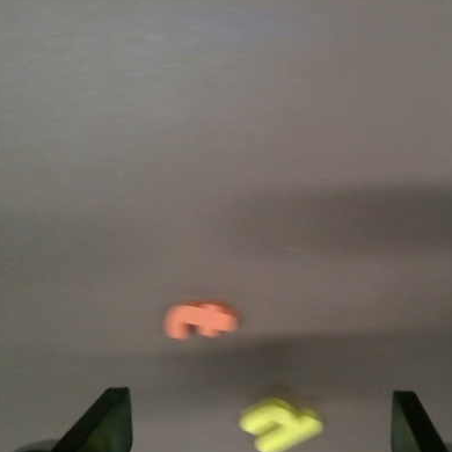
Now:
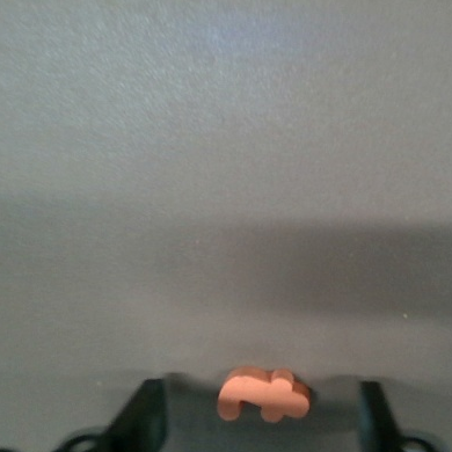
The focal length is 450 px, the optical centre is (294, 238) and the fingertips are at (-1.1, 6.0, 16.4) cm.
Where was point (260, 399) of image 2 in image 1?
[200, 321]
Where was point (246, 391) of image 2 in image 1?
[188, 316]
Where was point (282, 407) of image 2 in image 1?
[217, 325]
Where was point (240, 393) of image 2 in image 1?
[183, 318]
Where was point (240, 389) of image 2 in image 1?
[183, 316]
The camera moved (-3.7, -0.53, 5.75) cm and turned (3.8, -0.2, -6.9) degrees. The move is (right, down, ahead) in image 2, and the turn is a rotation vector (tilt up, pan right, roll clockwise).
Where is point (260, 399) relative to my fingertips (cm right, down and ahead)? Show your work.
Same point in image 1: (200, 321)
Lens distortion: small
With the camera's turn undone = (200, 321) rotated by (-3.8, 0.2, 6.9) degrees = (189, 340)
Disparity in x = 189 - 260 = -71 px
Pixels from centre = 189 - 294 = -105 px
Depth = (focal length * move right - pixels from centre * move ahead) / disparity = (450 * (-3.7) - (-105) * 5.75) / (-71) = (-1665 - (-603.75)) / (-71) = -1061.25 / (-71) = 14.9 cm
Right of the camera = (x - centre x) * depth / focal length = (260 - 294) * 14.9 / 450 = -1.1 cm
Down from the camera = (y - centre y) * depth / focal length = (399 - 238) * 14.9 / 450 = 5.3 cm
From the fingertips = (right, down, depth) - fingertips = (-1.1, 5.3, 14.9) - (-1.1, 6.0, 16.4) = (0.0, -0.7, -1.5) cm
If I closed now, would that point be between the fingertips? yes
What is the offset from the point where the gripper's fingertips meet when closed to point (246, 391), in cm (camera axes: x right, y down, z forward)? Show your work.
Same point in image 1: (188, 316)
Lens distortion: small
With the camera's turn undone = (188, 316) rotated by (-3.8, 0.2, 6.9) degrees = (178, 334)
Disparity in x = 178 - 246 = -68 px
Pixels from centre = 178 - 294 = -116 px
Depth = (focal length * move right - pixels from centre * move ahead) / disparity = (450 * (-3.7) - (-116) * 5.75) / (-68) = (-1665 - (-667)) / (-68) = -998 / (-68) = 14.7 cm
Right of the camera = (x - centre x) * depth / focal length = (246 - 294) * 14.7 / 450 = -1.6 cm
Down from the camera = (y - centre y) * depth / focal length = (391 - 238) * 14.7 / 450 = 5.0 cm
From the fingertips = (right, down, depth) - fingertips = (-1.6, 5.0, 14.7) - (-1.1, 6.0, 16.4) = (-0.5, -1.0, -1.7) cm
If I closed now, would that point be between the fingertips? maybe
